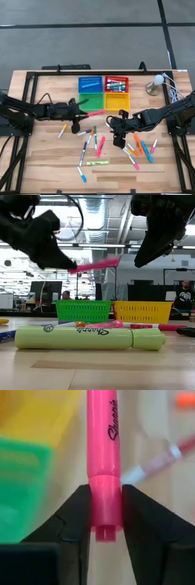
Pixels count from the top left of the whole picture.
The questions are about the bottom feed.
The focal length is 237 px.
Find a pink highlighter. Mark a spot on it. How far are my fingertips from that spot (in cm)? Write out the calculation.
Where the fingertips would meet: pixel (108, 496), depth ≈ 11.0 cm
Pink highlighter: pixel (101, 432), depth ≈ 11.6 cm
Forward = object depth - fingertip depth = 11.6 - 11.0 = 0.6 cm
Right of the fingertips ≈ -0.2 cm
Down from the fingertips ≈ -3.1 cm
Distance = sqrt(forward^2 + right^2 + down^2) = sqrt(0.6^2 + (-0.2)^2 + (-3.1)^2) = 3.2 cm
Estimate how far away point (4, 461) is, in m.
0.246
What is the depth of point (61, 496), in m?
0.256
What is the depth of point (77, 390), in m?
0.295
